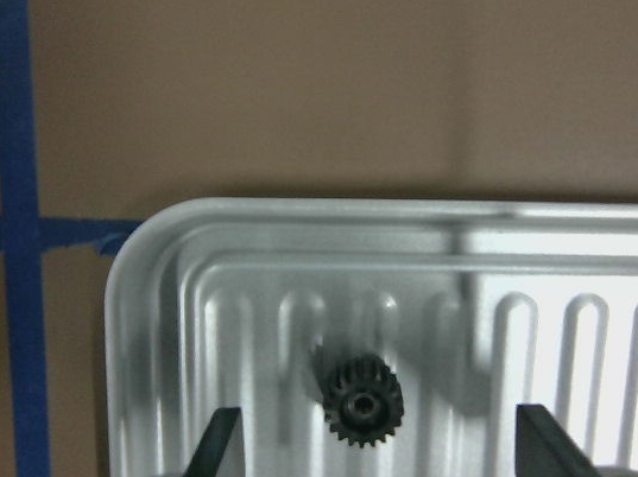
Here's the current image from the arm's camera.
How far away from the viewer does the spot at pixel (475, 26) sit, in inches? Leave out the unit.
5.6
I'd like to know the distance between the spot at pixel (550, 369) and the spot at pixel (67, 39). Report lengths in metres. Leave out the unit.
0.157
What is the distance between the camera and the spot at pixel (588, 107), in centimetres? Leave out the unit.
14.5
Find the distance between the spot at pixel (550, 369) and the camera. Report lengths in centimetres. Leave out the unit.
15.5
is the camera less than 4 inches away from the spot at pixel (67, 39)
no
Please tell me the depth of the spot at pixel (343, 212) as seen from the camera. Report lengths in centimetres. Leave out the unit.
14.5
